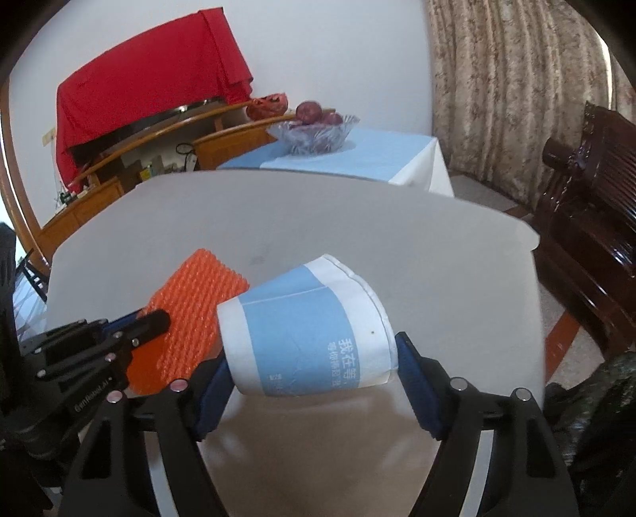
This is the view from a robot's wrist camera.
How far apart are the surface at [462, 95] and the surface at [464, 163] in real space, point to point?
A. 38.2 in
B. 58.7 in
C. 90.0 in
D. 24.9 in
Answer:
D
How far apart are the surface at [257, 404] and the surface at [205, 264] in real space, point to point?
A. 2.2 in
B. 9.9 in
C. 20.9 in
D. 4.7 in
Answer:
D
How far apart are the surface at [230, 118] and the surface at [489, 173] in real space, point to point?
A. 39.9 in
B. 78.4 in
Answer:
B
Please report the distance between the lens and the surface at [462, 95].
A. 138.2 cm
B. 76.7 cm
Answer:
A
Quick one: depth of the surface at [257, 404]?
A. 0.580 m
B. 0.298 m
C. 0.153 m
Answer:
C
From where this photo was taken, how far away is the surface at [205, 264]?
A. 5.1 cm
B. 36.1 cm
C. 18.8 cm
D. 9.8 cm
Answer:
C
